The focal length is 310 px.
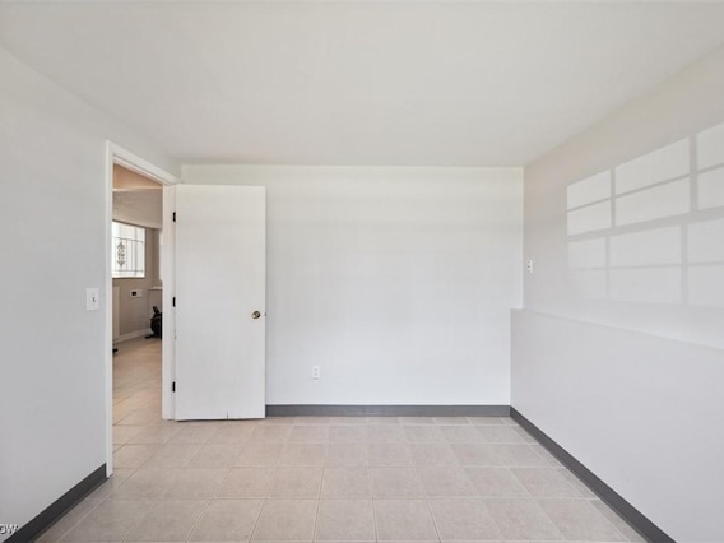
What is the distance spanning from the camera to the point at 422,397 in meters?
2.79

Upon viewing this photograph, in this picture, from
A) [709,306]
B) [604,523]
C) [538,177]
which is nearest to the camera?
[709,306]

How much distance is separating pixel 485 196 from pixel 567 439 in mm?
1922

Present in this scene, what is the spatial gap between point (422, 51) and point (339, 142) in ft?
3.32

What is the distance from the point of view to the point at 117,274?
5.41m

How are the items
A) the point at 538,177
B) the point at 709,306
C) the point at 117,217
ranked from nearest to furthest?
the point at 709,306 < the point at 538,177 < the point at 117,217

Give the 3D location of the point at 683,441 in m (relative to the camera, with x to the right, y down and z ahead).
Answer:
(1.41, 0.75, 1.42)

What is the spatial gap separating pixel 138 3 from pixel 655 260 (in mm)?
2477

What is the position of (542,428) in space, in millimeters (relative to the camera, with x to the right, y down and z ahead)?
(1334, 1169, 2372)

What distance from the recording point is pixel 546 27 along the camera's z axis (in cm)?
122

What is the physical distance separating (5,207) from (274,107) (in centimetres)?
132

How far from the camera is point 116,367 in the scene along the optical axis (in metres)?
3.99

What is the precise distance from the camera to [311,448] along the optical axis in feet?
7.38

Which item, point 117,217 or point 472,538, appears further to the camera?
point 117,217

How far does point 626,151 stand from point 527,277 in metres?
1.22

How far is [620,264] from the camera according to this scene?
1826mm

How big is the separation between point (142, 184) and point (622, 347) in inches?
161

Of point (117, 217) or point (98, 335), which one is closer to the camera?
point (98, 335)

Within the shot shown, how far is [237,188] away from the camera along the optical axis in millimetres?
2590

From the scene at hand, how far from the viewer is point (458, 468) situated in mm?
2058

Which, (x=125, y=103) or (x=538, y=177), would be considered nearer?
(x=125, y=103)

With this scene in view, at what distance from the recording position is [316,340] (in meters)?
2.76

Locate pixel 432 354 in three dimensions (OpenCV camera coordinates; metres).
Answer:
(0.62, 0.74, 2.80)
